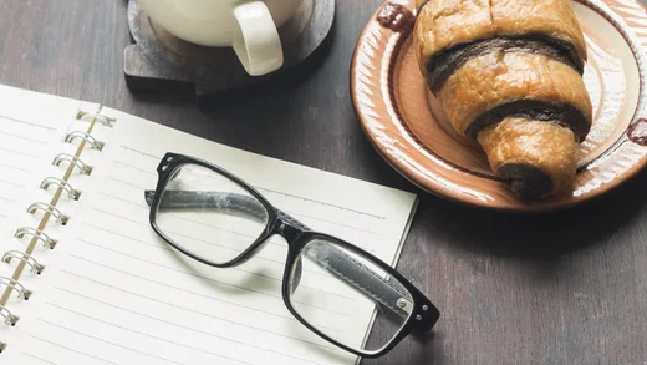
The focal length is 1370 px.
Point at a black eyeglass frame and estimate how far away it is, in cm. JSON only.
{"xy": [295, 248], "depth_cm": 58.3}
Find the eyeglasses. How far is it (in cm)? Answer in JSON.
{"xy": [310, 258], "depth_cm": 58.7}
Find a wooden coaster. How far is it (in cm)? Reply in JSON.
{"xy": [223, 62], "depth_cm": 63.5}
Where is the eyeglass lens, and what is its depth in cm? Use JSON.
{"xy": [349, 292], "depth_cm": 58.1}
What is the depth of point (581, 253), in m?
0.588
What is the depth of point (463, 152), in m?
0.600
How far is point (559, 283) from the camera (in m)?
0.583
